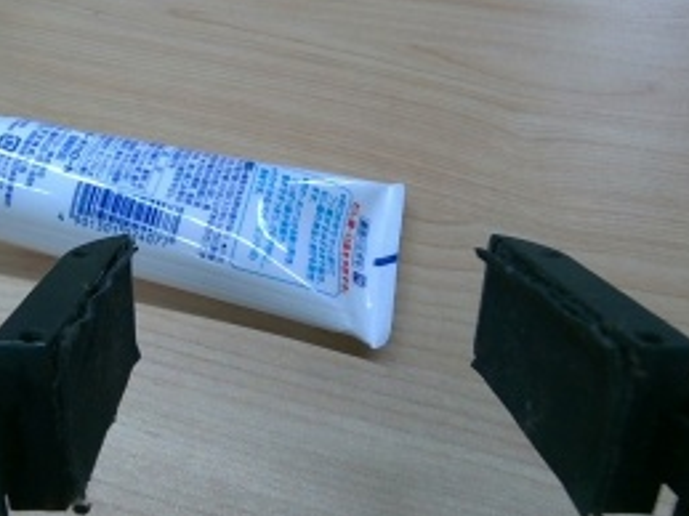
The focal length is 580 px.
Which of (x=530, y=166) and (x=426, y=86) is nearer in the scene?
(x=530, y=166)

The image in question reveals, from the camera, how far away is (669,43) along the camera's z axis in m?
0.270

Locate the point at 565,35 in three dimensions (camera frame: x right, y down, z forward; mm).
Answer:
(97, -99, 270)

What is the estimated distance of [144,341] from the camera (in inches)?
6.50

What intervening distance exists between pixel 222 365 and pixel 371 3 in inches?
7.76

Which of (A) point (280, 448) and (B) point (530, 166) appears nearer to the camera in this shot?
(A) point (280, 448)

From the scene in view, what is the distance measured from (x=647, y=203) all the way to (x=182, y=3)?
0.714ft

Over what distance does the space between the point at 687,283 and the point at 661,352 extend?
5.49 inches

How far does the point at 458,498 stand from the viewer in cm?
15.0

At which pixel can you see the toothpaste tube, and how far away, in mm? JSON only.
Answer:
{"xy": [160, 219], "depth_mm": 159}

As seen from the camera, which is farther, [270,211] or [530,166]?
[530,166]

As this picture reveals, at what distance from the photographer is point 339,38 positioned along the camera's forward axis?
0.259 meters

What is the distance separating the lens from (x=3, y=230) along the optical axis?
0.160 m

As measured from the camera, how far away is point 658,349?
73 millimetres

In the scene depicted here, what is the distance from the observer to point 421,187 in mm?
210

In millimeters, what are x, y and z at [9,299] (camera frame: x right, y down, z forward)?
(-105, 13, 169)

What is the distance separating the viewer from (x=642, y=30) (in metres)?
0.275

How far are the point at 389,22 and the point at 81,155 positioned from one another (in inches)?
6.54
